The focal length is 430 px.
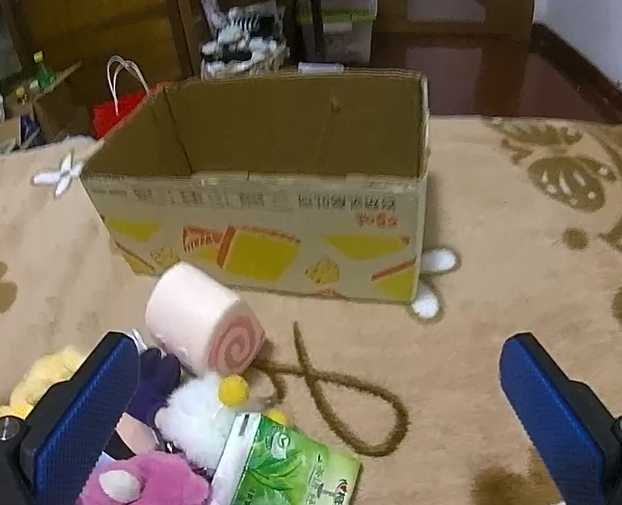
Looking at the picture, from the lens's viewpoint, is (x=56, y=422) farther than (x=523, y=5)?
No

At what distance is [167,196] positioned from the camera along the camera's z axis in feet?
0.877

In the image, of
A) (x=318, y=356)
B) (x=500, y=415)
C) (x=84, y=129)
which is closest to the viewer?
(x=500, y=415)

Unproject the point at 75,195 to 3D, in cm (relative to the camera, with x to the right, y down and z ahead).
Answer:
(-27.9, -6.3, 45.0)

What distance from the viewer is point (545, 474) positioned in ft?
0.666

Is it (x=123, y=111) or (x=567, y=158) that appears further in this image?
(x=123, y=111)

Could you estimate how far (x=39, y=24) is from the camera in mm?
1218

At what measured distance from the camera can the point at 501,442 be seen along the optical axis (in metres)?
0.224

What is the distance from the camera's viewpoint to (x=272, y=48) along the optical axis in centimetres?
127.0

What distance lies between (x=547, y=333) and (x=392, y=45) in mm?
1798

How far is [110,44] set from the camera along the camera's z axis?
130.3 centimetres

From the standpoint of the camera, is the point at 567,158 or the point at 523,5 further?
the point at 523,5

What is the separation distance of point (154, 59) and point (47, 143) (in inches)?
20.00

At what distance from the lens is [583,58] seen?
1.387 m

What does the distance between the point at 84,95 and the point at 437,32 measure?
1.612 meters

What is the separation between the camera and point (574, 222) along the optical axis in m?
0.324

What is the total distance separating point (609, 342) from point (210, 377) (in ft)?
0.883

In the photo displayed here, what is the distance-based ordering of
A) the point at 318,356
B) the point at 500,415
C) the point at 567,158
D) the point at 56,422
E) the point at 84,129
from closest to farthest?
the point at 56,422 → the point at 500,415 → the point at 318,356 → the point at 567,158 → the point at 84,129

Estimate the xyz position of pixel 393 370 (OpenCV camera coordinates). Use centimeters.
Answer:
(5.3, 7.8, 26.9)

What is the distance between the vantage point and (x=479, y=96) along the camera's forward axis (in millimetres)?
1407

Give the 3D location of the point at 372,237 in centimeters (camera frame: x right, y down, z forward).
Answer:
(3.7, -0.9, 25.8)

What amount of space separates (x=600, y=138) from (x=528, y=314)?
300 mm

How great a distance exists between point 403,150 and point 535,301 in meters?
0.172
